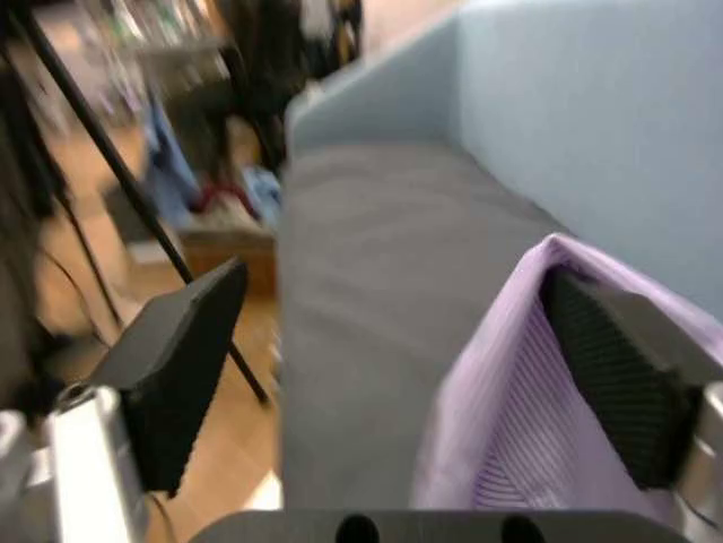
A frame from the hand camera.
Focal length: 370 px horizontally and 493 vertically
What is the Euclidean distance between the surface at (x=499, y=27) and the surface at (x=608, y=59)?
approx. 38.5 centimeters

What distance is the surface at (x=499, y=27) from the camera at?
approx. 96.6 centimeters

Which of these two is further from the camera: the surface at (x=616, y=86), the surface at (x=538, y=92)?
the surface at (x=538, y=92)

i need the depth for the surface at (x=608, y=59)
approx. 64.6 centimeters

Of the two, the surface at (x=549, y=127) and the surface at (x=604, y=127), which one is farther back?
the surface at (x=549, y=127)

